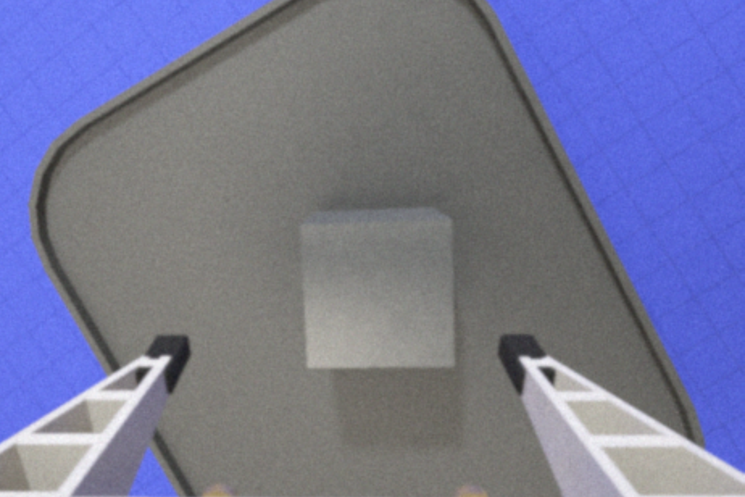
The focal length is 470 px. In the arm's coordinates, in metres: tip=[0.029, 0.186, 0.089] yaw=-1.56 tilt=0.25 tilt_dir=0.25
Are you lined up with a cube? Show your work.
Cube: pixel (378, 288)
Going straight down, the gripper lands at: (350, 297)
Offset right in the image ≈ 0.010 m
Offset up in the image ≈ 0.004 m
Image right, in the arm's axes = (cos(yaw), sin(yaw)) = (cos(-1.56), sin(-1.56)) = (0.011, -1.000)
Image up, in the arm's axes = (-sin(yaw), cos(yaw)) = (1.000, 0.011)
Move = offset right × image right + offset up × image up = 0.010 × (0.011, -1.000) + 0.004 × (1.000, 0.011) = (0.004, -0.010) m
New position = tip + move = (0.029, 0.186) + (0.004, -0.010) = (0.033, 0.176) m
Length of the move = √(0.004² + (-0.010)²) = 0.011 m
Lined up (within 0.02 m)? 0.011 < 0.02, so yes
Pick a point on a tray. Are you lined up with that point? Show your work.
Tray: pixel (342, 133)
Going straight down, the gripper lands at: (350, 297)
Offset right in the image ≈ -0.006 m
Offset up in the image ≈ 0.065 m
Image right, in the arm's axes = (cos(yaw), sin(yaw)) = (cos(-1.56), sin(-1.56)) = (0.011, -1.000)
Image up, in the arm's axes = (-sin(yaw), cos(yaw)) = (1.000, 0.011)
Move = offset right × image right + offset up × image up = -0.006 × (0.011, -1.000) + 0.065 × (1.000, 0.011) = (0.065, 0.007) m
New position = tip + move = (0.029, 0.186) + (0.065, 0.007) = (0.094, 0.193) m
Length of the move = √(0.065² + 0.007²) = 0.065 m
Lined up (within 0.02 m)? 0.065 ≥ 0.02, so no
